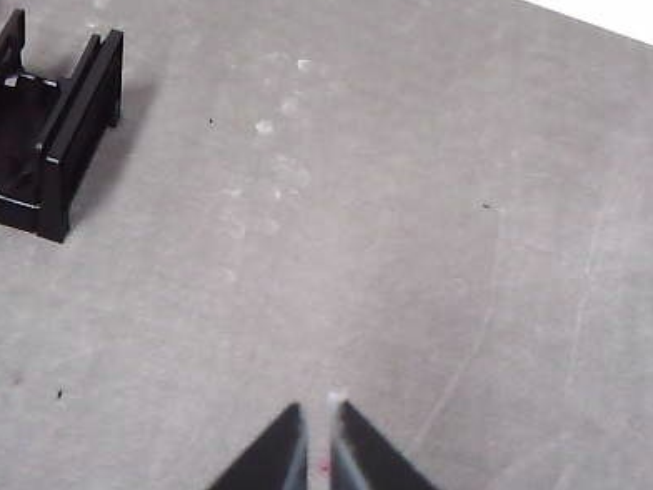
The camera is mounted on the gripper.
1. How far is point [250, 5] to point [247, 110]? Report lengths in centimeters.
About 12.2 cm, straight-line.
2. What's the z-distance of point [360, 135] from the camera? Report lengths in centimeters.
Close to 60.7 cm.
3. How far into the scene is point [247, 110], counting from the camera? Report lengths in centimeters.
Somewhere near 58.9 cm.
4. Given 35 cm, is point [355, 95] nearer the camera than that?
nope
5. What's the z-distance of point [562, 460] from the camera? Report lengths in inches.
Looks like 19.3 in.
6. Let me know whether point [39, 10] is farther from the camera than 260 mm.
yep
